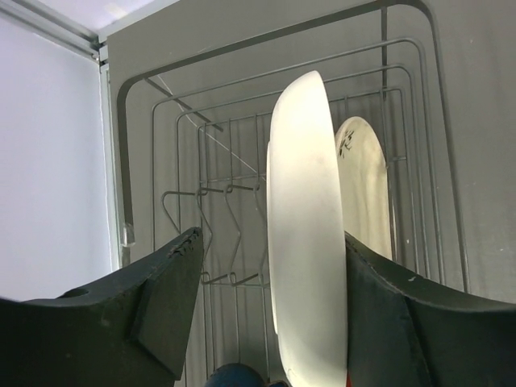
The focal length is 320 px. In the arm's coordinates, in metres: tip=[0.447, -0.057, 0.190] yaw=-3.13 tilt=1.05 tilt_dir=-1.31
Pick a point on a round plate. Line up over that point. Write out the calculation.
Round plate: at (307, 246)
Where the gripper would land: (336, 234)
Gap right in the picture ≈ 0.030 m, ignoring height (the point only appears left of the landing spot because of the viewpoint)
Gap up in the picture ≈ -0.003 m
Picture right, in the arm's axes = (cos(yaw), sin(yaw)) = (cos(-3.13), sin(-3.13)) = (-1.000, -0.012)
Picture up, in the arm's axes = (-sin(yaw), cos(yaw)) = (0.012, -1.000)
Move = gap right * picture right + gap up * picture up = 0.030 * (-1.000, -0.012) + (-0.003) * (0.012, -1.000) = (-0.030, 0.003) m
Goal = tip + move = (0.447, -0.057) + (-0.030, 0.003) = (0.417, -0.054) m
Distance to move = sqrt((-0.030)^2 + 0.003^2) = 0.030 m
Lined up before the move (within 0.02 m)? 0.030 >= 0.02, so no
